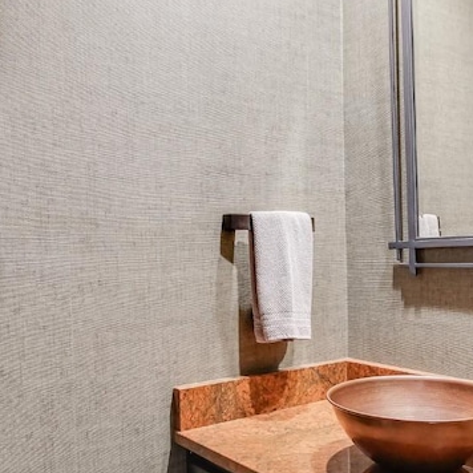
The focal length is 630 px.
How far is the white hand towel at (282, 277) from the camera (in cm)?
164.1
